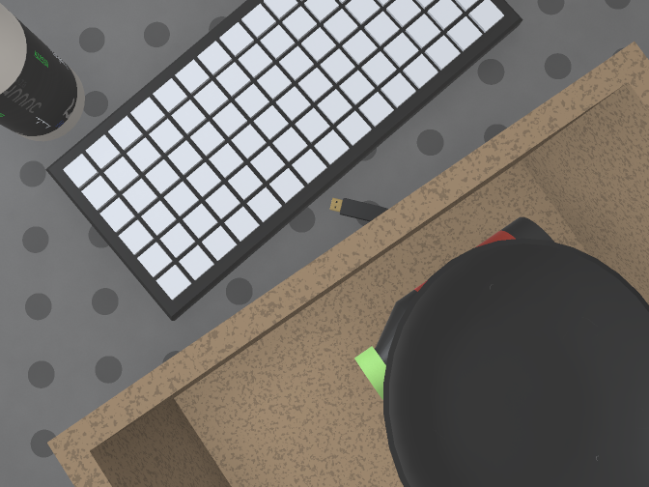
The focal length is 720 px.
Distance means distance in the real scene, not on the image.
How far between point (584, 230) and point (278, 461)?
0.792ft

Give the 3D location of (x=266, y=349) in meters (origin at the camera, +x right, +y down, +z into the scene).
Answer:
(-0.038, 0.069, 0.464)

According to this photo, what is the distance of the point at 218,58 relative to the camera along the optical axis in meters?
0.465

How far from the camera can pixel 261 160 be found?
46.0 centimetres

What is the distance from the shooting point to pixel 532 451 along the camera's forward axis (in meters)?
0.395

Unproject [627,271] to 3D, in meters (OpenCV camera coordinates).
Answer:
(0.180, 0.016, 0.430)

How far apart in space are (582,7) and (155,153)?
11.86 inches

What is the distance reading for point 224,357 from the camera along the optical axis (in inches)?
11.72

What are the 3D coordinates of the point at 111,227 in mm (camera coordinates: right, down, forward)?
(-137, -10, 456)

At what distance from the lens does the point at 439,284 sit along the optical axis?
37.8 cm

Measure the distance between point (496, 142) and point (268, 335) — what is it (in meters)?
0.218

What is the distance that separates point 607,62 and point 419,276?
0.196m

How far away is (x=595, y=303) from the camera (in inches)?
16.12

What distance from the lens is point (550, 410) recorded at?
40.3 cm

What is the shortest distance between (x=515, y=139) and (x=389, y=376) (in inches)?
5.07

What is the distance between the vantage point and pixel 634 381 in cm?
40.7

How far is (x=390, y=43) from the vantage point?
1.530 feet
